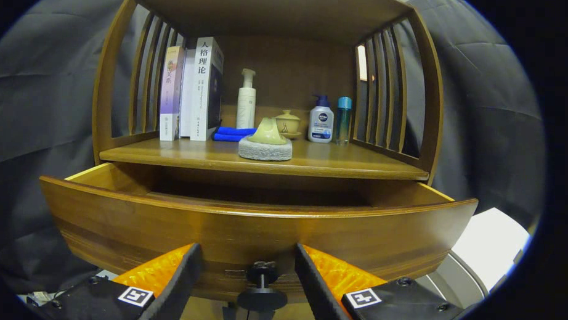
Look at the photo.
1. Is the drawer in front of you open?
Yes, the drawer is pulled open.
2. From where this photo was taken, how far away is the lotion bottle at pixel (320, 121) (mm)? Just the number.
494
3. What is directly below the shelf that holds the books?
A wooden drawer is directly below that shelf.
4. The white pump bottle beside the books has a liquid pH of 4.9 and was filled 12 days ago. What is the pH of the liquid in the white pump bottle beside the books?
The liquid has a pH of 4.9.
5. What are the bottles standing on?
They are standing on a wooden shelf.
